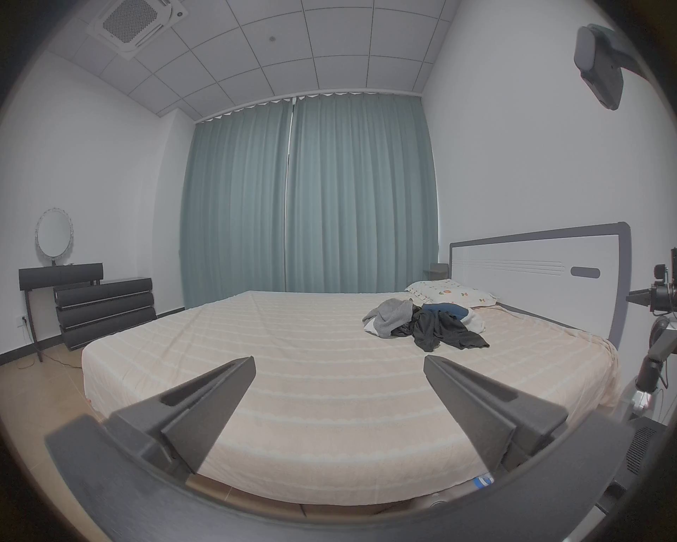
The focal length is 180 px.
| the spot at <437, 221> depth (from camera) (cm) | 186 |
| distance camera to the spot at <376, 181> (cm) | 187 |
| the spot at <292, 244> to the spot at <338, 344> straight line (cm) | 151 |
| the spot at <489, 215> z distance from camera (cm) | 103 |
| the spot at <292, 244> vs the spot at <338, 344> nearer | spot at <338, 344> |
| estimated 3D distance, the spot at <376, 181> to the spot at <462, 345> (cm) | 182 |
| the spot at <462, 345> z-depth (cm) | 53 |
